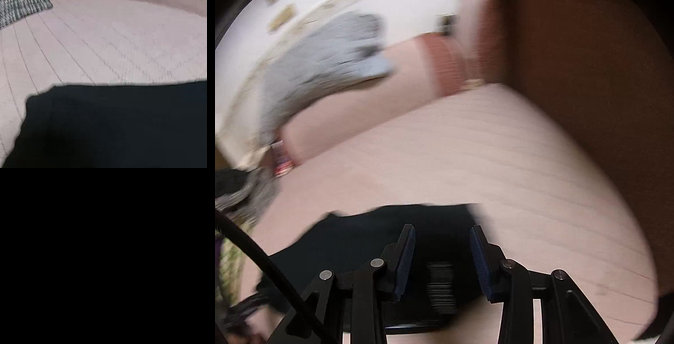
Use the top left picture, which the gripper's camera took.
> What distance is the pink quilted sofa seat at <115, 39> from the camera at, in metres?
Around 0.297 metres.
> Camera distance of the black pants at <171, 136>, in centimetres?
Around 14.8 centimetres.
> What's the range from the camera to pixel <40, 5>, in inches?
Around 16.7 inches.
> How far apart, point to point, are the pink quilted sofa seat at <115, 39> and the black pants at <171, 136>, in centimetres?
Around 20.2 centimetres.
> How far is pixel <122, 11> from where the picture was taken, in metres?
Around 0.394 metres.
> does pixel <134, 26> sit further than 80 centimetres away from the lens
Nope.
